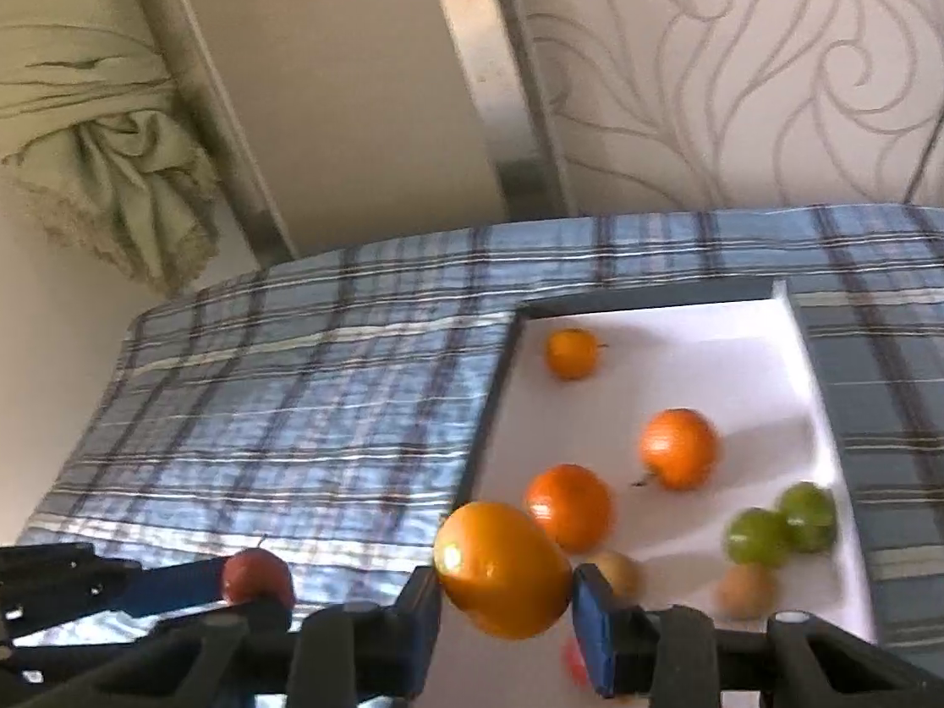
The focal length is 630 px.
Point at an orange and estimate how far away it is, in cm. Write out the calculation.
Location: (502, 573)
Edges: (450, 515), (551, 625)
Span in the image = √((551 - 450)² + (625 - 515)²) = 149 px
True span ≈ 3.4 cm
Depth = focal length × true span / span in the image = 630 × 3.4 / 149 = 14.4 cm
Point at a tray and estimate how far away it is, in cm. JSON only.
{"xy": [714, 348], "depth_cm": 37.8}
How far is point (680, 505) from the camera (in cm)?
29.6
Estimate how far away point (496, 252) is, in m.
0.530
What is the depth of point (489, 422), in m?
0.336
